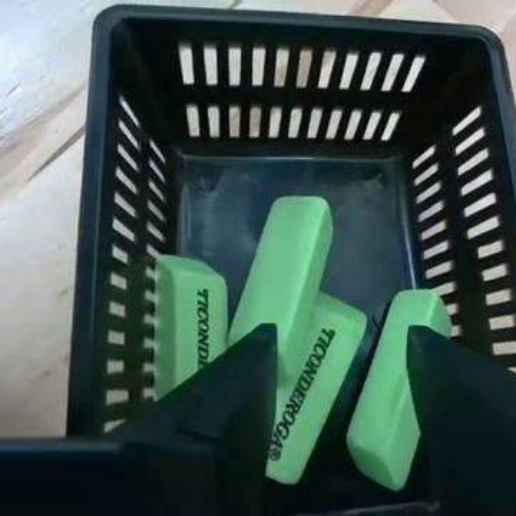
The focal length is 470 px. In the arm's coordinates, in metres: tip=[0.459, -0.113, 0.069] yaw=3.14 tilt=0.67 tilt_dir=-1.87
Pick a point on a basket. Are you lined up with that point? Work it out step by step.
Basket: pixel (369, 194)
Where the gripper would land if lowered vertically: (306, 357)
Offset right in the picture ≈ 0.025 m
Offset up in the picture ≈ 0.060 m
Picture right, in the arm's axes = (cos(yaw), sin(yaw)) = (cos(3.14), sin(3.14)) = (-1.000, 0.002)
Picture up, in the arm's axes = (-sin(yaw), cos(yaw)) = (-0.002, -1.000)
Move = offset right * picture right + offset up * picture up = 0.025 * (-1.000, 0.002) + 0.060 * (-0.002, -1.000) = (-0.025, -0.060) m
Target = tip + move = (0.459, -0.113) + (-0.025, -0.060) = (0.434, -0.173) m
Distance to move = sqrt((-0.025)^2 + (-0.060)^2) = 0.065 m
Lined up (within 0.02 m)? 0.065 >= 0.02, so no
